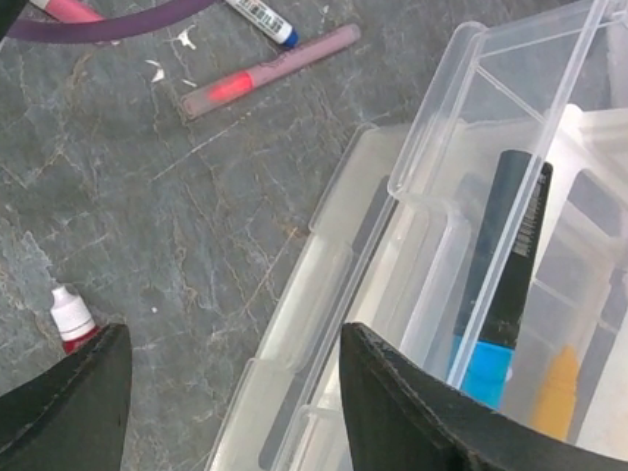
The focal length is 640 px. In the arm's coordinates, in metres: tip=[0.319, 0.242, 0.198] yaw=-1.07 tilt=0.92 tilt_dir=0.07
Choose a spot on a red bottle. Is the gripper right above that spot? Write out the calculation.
Red bottle: at (69, 311)
Spot straight below the gripper: (58, 270)
Gap right in the image ≈ 0.001 m
Gap up in the image ≈ -0.019 m
Image right, in the arm's axes = (cos(yaw), sin(yaw)) = (cos(-1.07), sin(-1.07)) = (0.480, -0.877)
Image up, in the arm's axes = (-sin(yaw), cos(yaw)) = (0.877, 0.480)
Move = gap right × image right + gap up × image up = 0.001 × (0.480, -0.877) + (-0.019) × (0.877, 0.480) = (-0.016, -0.010) m
Target = tip + move = (0.319, 0.242) + (-0.016, -0.010) = (0.303, 0.232) m
Distance to move = √((-0.016)² + (-0.010)²) = 0.019 m
Lined up (within 0.02 m)? 0.019 < 0.02, so yes
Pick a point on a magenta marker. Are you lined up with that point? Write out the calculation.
Magenta marker: at (207, 99)
Spot straight below the gripper: (58, 270)
Gap right in the image ≈ 0.075 m
Gap up in the image ≈ 0.088 m
Image right, in the arm's axes = (cos(yaw), sin(yaw)) = (cos(-1.07), sin(-1.07)) = (0.480, -0.877)
Image up, in the arm's axes = (-sin(yaw), cos(yaw)) = (0.877, 0.480)
Move = gap right × image right + gap up × image up = 0.075 × (0.480, -0.877) + 0.088 × (0.877, 0.480) = (0.113, -0.024) m
Target = tip + move = (0.319, 0.242) + (0.113, -0.024) = (0.432, 0.218) m
Distance to move = √(0.113² + (-0.024)²) = 0.116 m
Lined up (within 0.02 m)? 0.116 ≥ 0.02, so no
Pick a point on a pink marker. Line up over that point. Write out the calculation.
Pink marker: at (52, 0)
Spot straight below the gripper: (58, 270)
Gap right in the image ≈ -0.003 m
Gap up in the image ≈ 0.127 m
Image right, in the arm's axes = (cos(yaw), sin(yaw)) = (cos(-1.07), sin(-1.07)) = (0.480, -0.877)
Image up, in the arm's axes = (-sin(yaw), cos(yaw)) = (0.877, 0.480)
Move = gap right × image right + gap up × image up = -0.003 × (0.480, -0.877) + 0.127 × (0.877, 0.480) = (0.110, 0.064) m
Target = tip + move = (0.319, 0.242) + (0.110, 0.064) = (0.429, 0.306) m
Distance to move = √(0.110² + 0.064²) = 0.127 m
Already lined up (within 0.02 m)? 0.127 ≥ 0.02, so no
